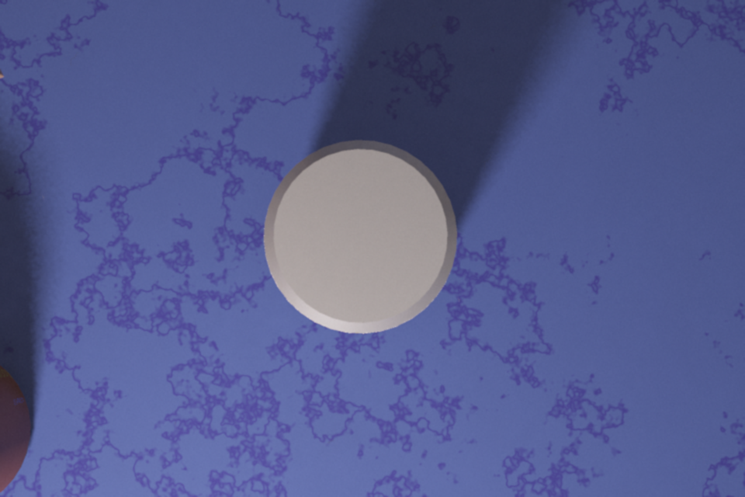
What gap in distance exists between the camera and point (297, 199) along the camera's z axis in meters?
0.45

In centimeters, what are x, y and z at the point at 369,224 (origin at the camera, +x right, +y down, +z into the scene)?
(-0.1, -0.9, 45.3)

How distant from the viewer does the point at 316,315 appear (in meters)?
0.45

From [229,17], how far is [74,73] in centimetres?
7.8

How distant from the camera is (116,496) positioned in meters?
0.56

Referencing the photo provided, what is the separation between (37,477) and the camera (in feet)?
1.82

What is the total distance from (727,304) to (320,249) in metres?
0.22

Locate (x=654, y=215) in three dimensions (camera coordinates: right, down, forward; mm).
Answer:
(134, -16, 565)

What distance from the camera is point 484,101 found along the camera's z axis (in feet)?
1.86

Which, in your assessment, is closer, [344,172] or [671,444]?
[344,172]

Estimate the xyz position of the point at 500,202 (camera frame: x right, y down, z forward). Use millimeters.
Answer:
(61, -22, 564)

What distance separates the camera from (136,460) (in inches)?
21.94

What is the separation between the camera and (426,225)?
1.486 feet

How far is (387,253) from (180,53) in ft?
0.58

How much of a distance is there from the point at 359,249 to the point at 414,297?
0.090ft

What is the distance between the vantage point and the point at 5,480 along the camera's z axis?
53.2 cm

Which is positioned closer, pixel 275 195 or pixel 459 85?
pixel 275 195

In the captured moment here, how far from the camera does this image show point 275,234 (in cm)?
45.2

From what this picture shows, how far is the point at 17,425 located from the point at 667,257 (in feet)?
1.01

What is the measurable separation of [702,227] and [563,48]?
10.7 cm
